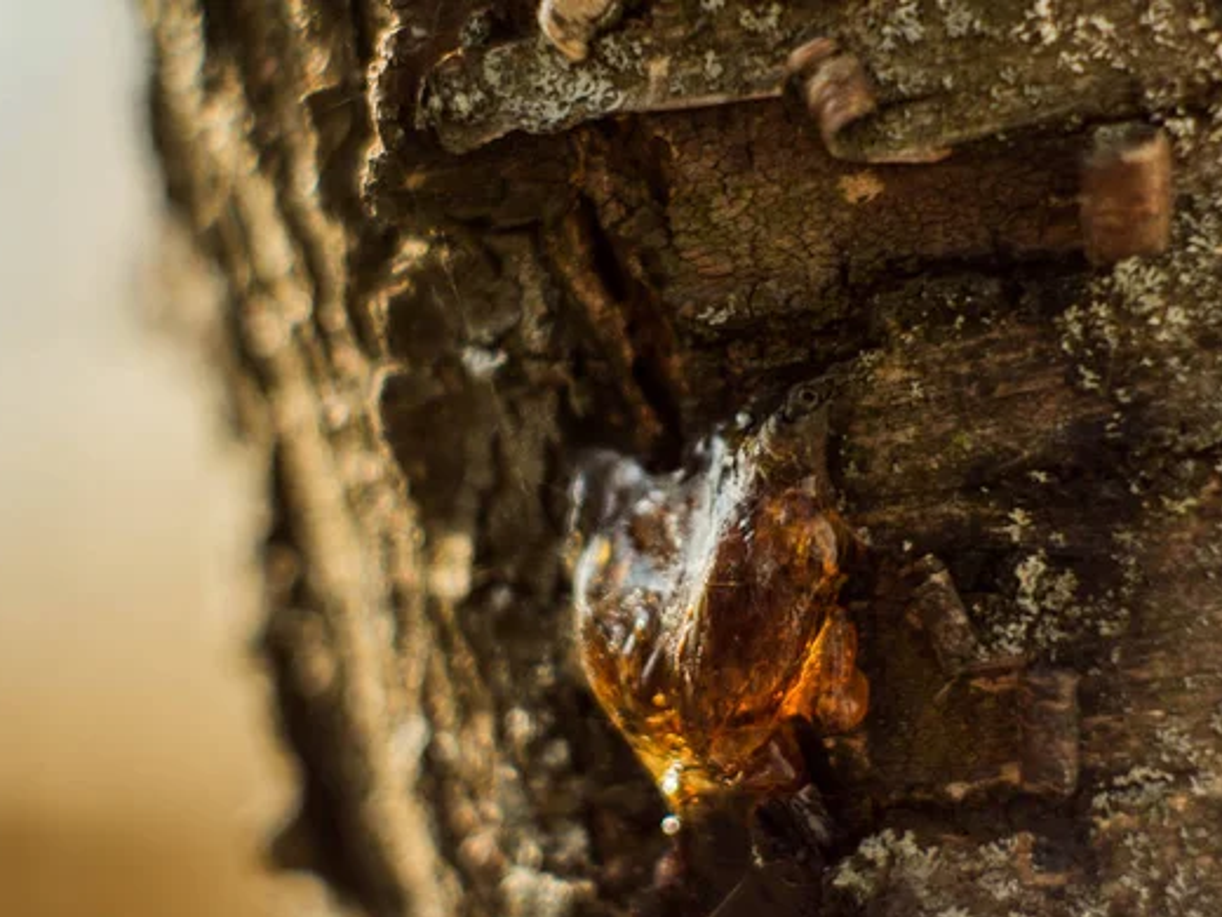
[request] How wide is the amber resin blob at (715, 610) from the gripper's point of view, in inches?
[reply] 0.9
